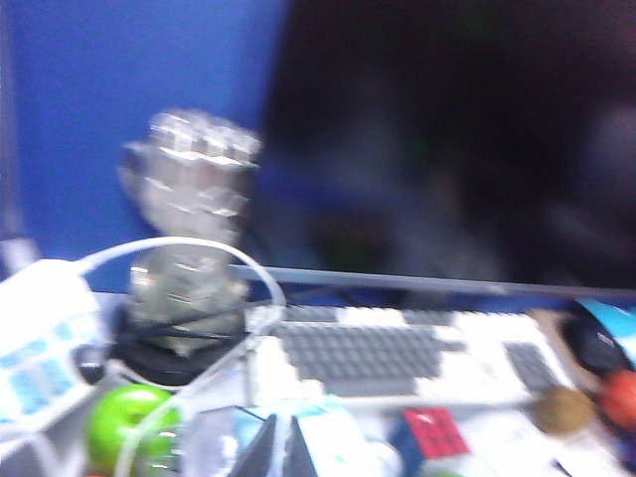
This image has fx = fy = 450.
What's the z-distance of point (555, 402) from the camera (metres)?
0.563 m
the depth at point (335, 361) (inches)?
21.3 in
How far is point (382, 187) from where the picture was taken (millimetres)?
398 mm
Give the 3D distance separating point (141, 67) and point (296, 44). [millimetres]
204 mm
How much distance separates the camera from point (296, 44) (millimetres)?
312 mm
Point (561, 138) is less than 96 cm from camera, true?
yes
